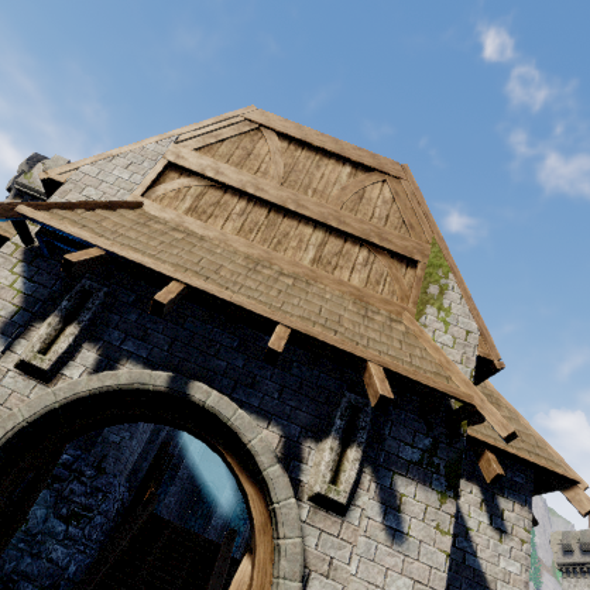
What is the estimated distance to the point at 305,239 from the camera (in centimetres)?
688

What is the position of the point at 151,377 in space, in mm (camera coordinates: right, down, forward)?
(-1617, 912, 5076)

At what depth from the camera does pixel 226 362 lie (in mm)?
5611

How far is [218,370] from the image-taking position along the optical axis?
5.54 metres

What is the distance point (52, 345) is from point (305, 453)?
3199 mm

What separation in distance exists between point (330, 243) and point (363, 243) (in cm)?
52

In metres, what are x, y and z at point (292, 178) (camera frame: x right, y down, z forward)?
(-0.04, -1.97, 7.47)

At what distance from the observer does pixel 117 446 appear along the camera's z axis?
12470 millimetres

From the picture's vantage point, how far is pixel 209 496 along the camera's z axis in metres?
34.8

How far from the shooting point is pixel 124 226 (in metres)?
5.84

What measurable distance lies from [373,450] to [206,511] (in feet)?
108

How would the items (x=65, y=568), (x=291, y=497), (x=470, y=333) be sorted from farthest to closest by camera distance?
(x=65, y=568) → (x=470, y=333) → (x=291, y=497)

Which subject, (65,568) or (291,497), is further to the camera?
(65,568)

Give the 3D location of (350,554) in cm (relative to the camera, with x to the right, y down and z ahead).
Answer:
(57, 266, 484)

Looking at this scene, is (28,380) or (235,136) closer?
(28,380)

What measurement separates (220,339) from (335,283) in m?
1.83

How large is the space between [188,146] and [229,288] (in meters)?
3.26

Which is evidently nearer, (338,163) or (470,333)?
(470,333)

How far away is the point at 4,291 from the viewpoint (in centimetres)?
547

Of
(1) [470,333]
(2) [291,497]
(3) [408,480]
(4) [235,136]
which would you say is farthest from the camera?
(4) [235,136]

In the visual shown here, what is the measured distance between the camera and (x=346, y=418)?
543 centimetres

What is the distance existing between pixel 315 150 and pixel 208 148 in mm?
1890

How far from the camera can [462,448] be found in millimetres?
5590
